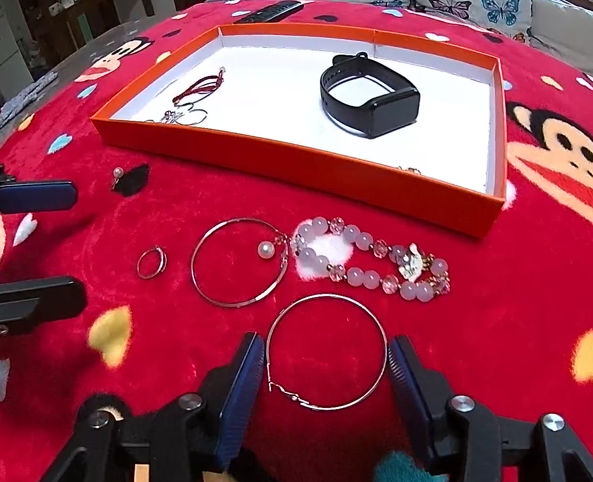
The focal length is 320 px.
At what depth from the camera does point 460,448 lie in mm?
58

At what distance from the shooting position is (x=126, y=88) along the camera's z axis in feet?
0.78

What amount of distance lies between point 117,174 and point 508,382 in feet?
0.87

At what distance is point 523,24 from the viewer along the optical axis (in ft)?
3.11

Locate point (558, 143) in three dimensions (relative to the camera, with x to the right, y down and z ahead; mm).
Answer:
(208, -83, 185)

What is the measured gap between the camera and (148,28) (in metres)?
0.48

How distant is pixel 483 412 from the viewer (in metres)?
0.06

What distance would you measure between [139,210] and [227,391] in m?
0.14

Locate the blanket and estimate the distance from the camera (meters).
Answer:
(556, 292), 0.121 meters

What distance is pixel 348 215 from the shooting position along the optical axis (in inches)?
6.27

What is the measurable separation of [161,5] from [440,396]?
2999mm

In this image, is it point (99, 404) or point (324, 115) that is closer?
point (99, 404)

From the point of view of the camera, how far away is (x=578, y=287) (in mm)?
120

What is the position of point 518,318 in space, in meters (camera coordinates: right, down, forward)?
(0.101, 0.035, 0.118)

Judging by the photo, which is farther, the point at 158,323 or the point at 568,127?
the point at 568,127

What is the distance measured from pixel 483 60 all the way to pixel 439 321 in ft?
0.77

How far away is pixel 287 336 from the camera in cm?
12.8

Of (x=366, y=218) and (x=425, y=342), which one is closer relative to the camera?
(x=425, y=342)
